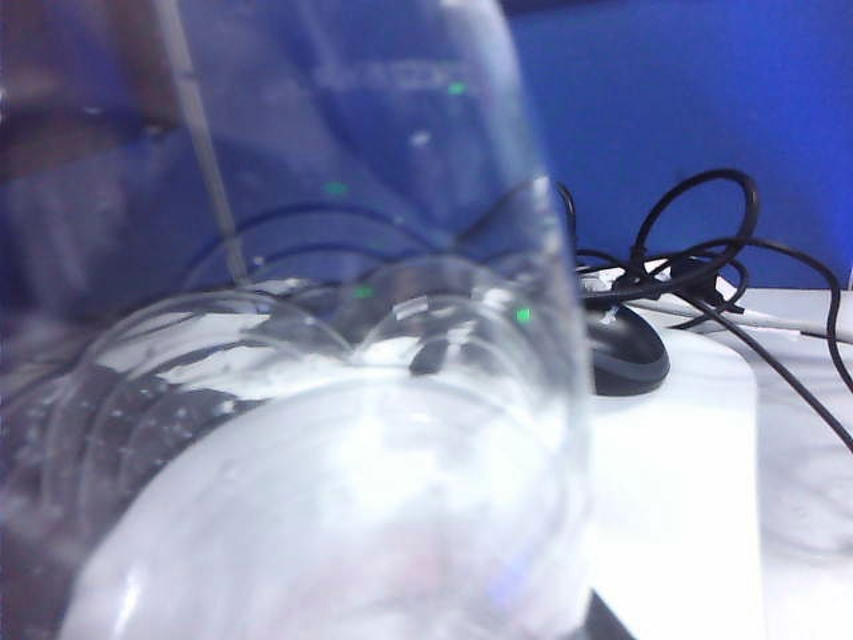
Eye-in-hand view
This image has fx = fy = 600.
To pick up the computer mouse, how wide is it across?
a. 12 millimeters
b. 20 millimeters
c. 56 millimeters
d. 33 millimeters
d
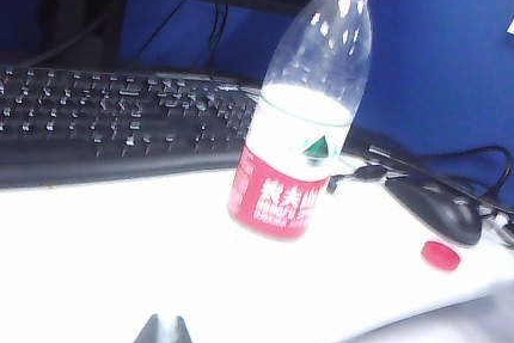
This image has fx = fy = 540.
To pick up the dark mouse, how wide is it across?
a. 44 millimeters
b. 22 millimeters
a
